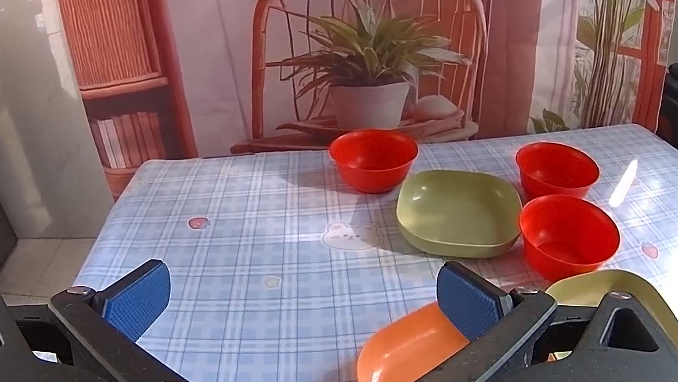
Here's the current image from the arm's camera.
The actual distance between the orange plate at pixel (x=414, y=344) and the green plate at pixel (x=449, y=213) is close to 20.9 cm.
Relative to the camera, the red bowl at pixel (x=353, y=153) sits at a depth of 60.1 cm.
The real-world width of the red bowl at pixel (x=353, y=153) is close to 10.6 cm.
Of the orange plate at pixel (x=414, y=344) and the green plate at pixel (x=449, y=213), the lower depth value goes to the orange plate.
